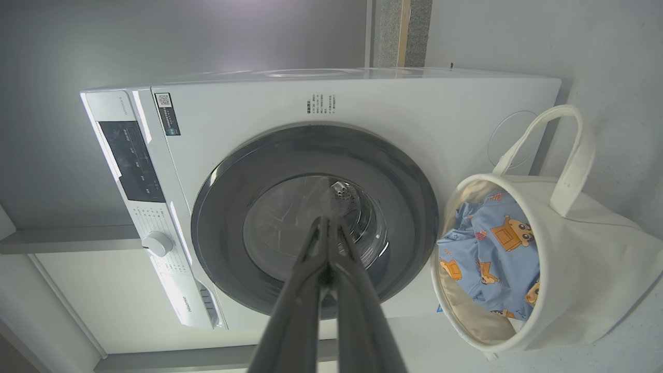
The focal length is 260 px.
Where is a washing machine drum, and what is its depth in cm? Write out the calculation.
Position in the image: (316, 170)
Edge pixels: (191, 230), (435, 201)
Size in the image = √((435 - 191)² + (230 - 201)²) = 246 px
Real size ≈ 44.9 cm
Depth = focal length × real size / size in the image = 260 × 44.9 / 246 = 47.5 cm
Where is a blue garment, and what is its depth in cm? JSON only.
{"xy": [489, 254], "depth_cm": 38.9}
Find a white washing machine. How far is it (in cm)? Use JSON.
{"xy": [247, 152], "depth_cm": 39.3}
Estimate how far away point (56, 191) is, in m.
1.409
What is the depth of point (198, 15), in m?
1.168
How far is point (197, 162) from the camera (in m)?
0.437
